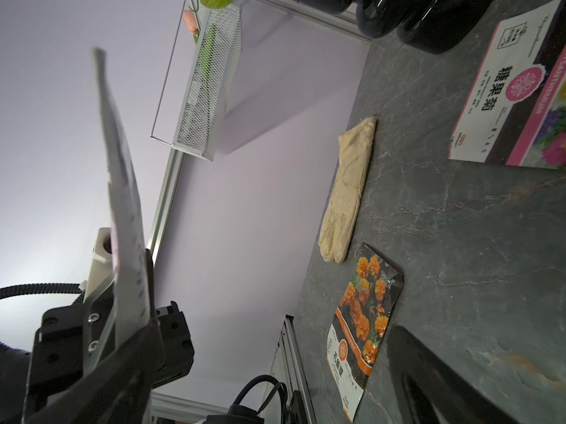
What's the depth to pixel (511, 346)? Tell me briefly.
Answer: The camera's distance to pixel (511, 346) comes out to 15.3 centimetres.
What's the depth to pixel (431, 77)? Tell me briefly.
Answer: The camera's distance to pixel (431, 77) comes out to 29.2 centimetres.
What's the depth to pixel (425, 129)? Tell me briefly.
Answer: The camera's distance to pixel (425, 129) comes out to 27.9 centimetres.
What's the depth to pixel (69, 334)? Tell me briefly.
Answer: The camera's distance to pixel (69, 334) comes out to 16.0 centimetres.
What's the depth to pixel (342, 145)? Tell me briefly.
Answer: The camera's distance to pixel (342, 145) comes out to 49.9 centimetres.
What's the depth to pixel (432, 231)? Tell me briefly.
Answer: The camera's distance to pixel (432, 231) comes out to 23.5 centimetres.
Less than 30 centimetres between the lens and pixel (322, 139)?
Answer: no
